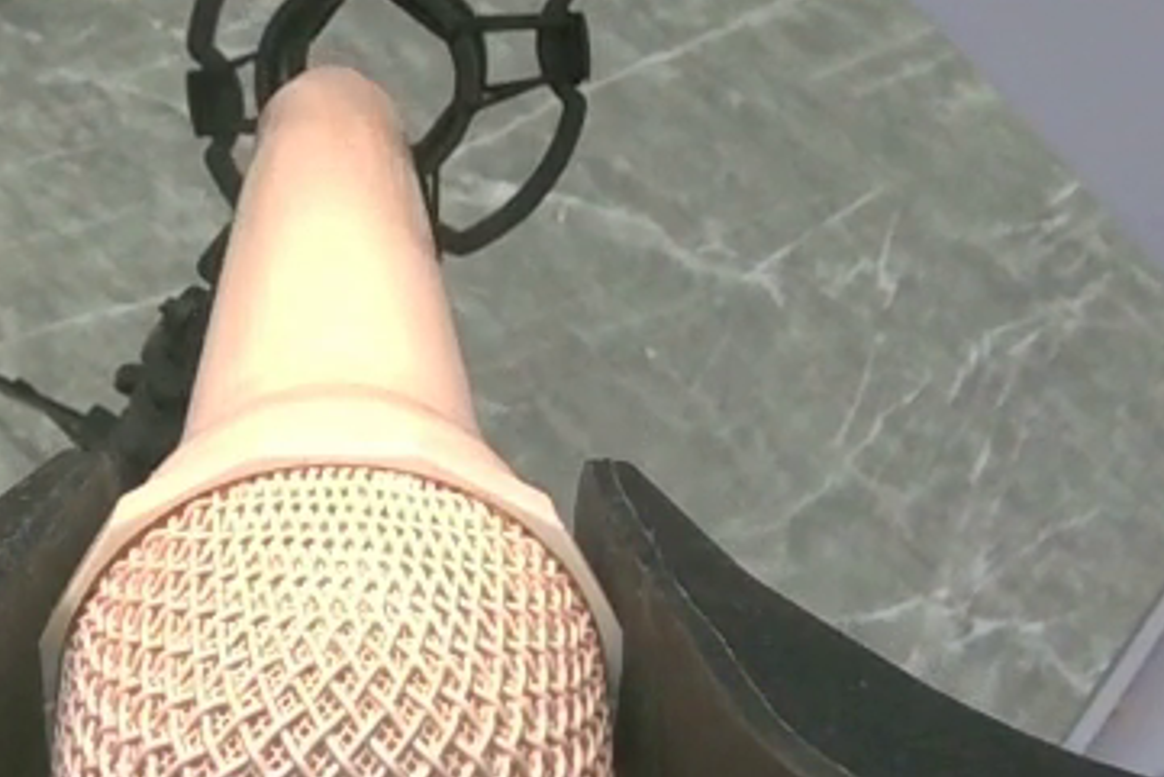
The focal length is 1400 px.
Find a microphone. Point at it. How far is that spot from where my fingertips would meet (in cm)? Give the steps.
Where the fingertips would meet: at (345, 482), depth ~ 14.9 cm
Microphone: at (330, 643), depth ~ 9.7 cm
Forward = object depth - fingertip depth = 9.7 - 14.9 = -5.2 cm
Right of the fingertips ~ 0.1 cm
Down from the fingertips ~ 0.5 cm
Total distance = sqrt(forward**2 + right**2 + down**2) = sqrt((-5.2)**2 + 0.1**2 + 0.5**2) = 5.2 cm
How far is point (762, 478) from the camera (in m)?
0.65
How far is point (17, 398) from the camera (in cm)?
57.1
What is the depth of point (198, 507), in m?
0.11
